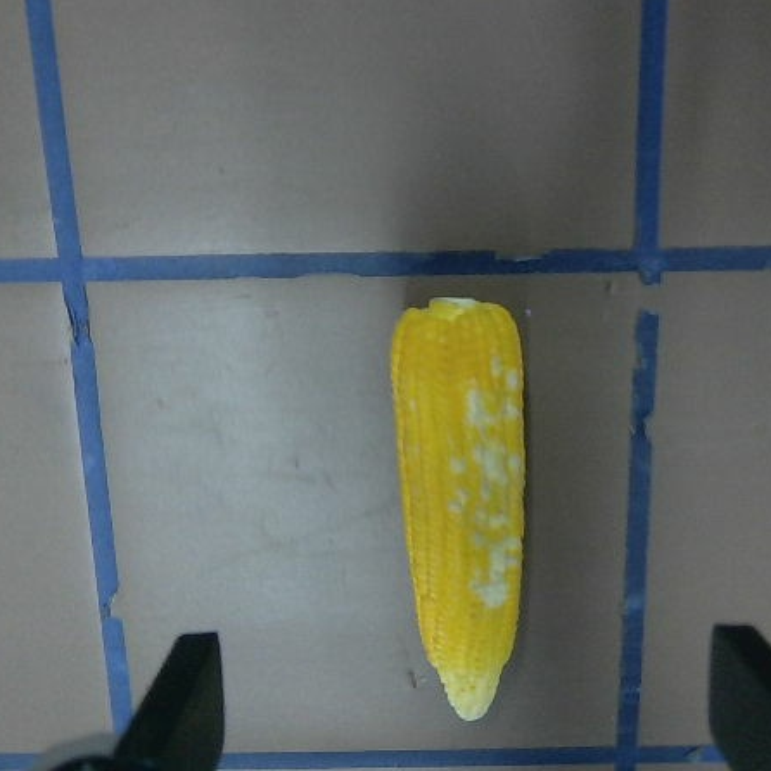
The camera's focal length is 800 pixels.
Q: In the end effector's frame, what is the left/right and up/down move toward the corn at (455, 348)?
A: right by 0.3 inches, up by 1.8 inches
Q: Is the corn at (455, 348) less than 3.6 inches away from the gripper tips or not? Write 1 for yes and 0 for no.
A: 0
